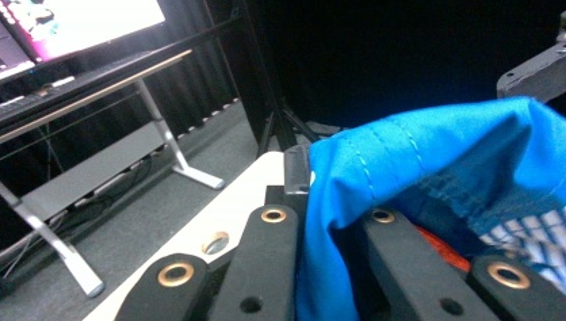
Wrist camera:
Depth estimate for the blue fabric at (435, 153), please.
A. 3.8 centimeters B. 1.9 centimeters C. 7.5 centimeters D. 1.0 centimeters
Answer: C
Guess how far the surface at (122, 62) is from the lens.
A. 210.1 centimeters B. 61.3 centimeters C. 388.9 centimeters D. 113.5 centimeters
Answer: D
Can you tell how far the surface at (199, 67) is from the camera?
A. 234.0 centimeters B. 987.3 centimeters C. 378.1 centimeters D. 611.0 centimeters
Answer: A
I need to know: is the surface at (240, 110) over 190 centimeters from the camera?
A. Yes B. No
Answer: A
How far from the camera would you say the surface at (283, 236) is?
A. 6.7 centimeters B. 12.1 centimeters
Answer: A
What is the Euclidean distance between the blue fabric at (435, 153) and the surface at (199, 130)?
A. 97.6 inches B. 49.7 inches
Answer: A
